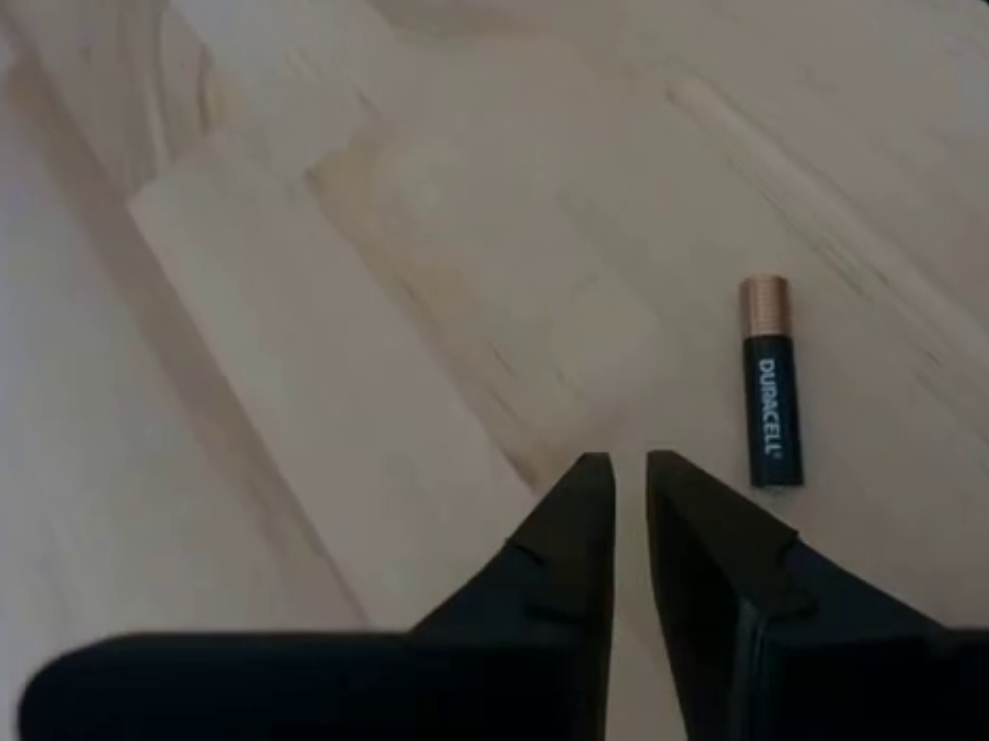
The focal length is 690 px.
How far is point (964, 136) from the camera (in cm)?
14.8
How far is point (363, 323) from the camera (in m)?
0.17
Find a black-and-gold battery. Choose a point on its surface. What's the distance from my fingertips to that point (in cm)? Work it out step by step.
Where the fingertips would meet: pixel (620, 485), depth ≈ 11.0 cm
Black-and-gold battery: pixel (771, 362), depth ≈ 14.1 cm
Ahead = object depth - fingertip depth = 14.1 - 11.0 = 3.1 cm
Right of the fingertips ≈ 3.4 cm
Down from the fingertips ≈ -2.0 cm
Distance = sqrt(ahead^2 + right^2 + down^2) = sqrt(3.1^2 + 3.4^2 + (-2.0)^2) = 5.0 cm
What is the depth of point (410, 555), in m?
0.15
